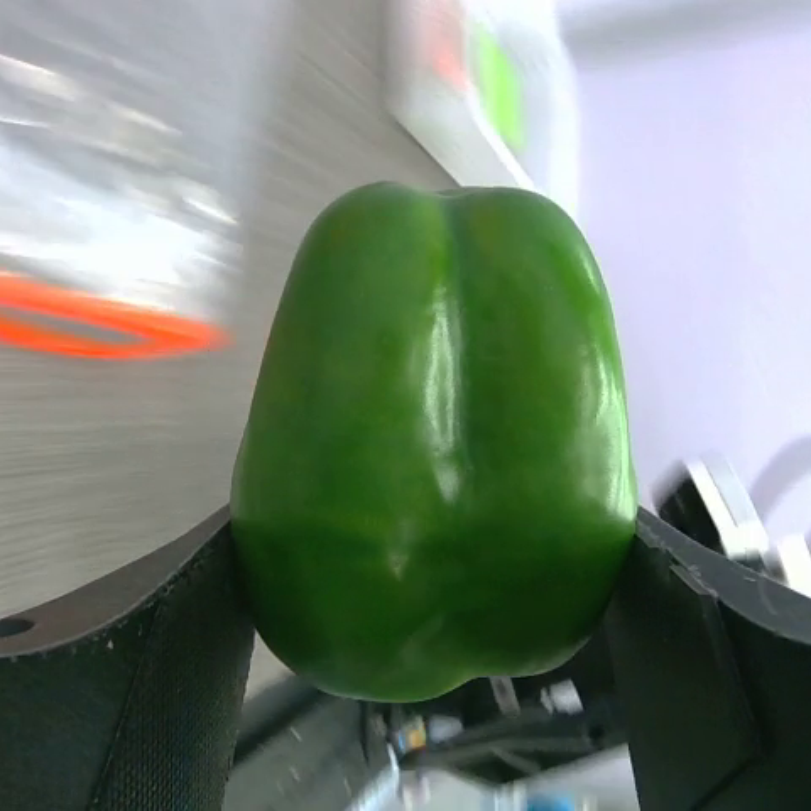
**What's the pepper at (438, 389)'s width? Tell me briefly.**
A gripper closing on the pepper at (438, 389) needs an opening of about 6.2 cm.

